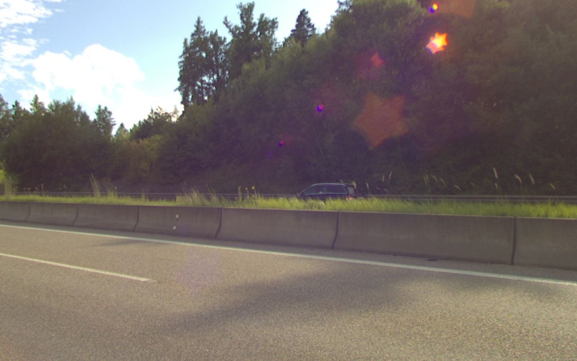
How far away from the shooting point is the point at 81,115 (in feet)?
199

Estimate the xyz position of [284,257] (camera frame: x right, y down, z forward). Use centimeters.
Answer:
(-9, 148, 1016)

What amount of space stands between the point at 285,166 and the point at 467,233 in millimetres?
29011

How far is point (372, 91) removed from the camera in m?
38.0

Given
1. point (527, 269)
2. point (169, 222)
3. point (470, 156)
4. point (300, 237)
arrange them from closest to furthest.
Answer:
point (527, 269), point (300, 237), point (169, 222), point (470, 156)

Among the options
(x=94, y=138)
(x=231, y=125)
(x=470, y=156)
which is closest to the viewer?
(x=470, y=156)

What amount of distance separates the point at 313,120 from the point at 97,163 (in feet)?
106

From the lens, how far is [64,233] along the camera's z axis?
15.3 metres

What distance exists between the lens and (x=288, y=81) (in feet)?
126

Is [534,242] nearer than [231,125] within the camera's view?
Yes

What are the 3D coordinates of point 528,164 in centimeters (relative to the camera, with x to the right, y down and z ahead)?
(1303, -85, 2953)

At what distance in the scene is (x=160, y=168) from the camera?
4843 centimetres

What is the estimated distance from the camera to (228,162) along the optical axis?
46699 mm

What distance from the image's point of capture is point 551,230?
9023mm

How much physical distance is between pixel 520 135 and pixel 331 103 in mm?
11320

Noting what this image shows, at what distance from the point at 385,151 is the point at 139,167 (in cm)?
2755

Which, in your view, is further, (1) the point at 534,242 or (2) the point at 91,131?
(2) the point at 91,131

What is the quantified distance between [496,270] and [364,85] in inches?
1097

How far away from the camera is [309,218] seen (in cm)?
1174

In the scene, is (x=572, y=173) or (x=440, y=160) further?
(x=440, y=160)

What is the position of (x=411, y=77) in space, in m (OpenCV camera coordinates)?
(7.86, -6.48, 33.85)

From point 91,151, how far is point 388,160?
37.2 m

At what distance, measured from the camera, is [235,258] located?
9.85m
